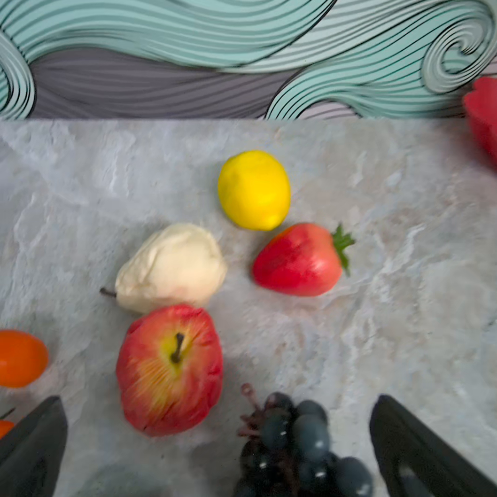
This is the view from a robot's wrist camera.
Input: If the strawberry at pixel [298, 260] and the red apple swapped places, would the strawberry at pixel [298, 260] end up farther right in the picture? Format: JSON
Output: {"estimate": "no"}
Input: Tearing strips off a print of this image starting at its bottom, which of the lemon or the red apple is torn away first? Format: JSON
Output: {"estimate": "the red apple"}
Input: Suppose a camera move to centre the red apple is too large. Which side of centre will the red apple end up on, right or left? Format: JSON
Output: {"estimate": "right"}
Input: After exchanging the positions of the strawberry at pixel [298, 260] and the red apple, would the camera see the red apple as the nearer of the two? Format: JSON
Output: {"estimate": "no"}
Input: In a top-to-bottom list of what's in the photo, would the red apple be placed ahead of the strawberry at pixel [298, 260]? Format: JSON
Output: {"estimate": "no"}
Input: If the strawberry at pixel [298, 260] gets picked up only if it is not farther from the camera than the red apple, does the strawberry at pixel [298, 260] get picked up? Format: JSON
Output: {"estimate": "no"}
